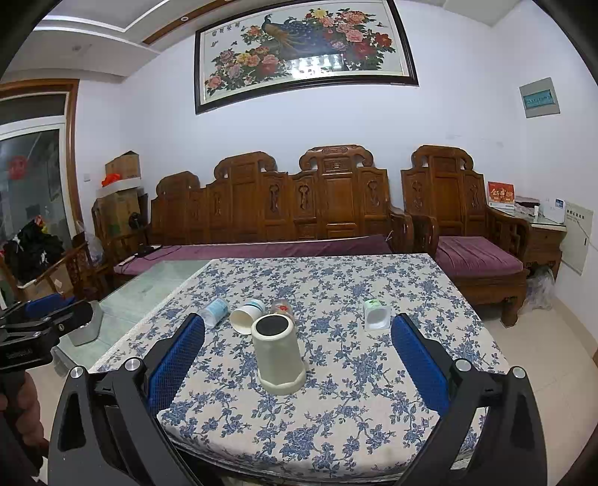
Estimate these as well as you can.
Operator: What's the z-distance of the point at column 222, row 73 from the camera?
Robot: 143.3 centimetres
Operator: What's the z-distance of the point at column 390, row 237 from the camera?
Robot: 133.8 centimetres
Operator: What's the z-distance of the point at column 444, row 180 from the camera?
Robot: 134.7 centimetres
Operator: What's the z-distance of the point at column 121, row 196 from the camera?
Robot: 164.3 centimetres
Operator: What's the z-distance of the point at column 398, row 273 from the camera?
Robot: 75.0 centimetres
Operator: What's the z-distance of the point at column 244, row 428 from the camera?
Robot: 28.7 centimetres
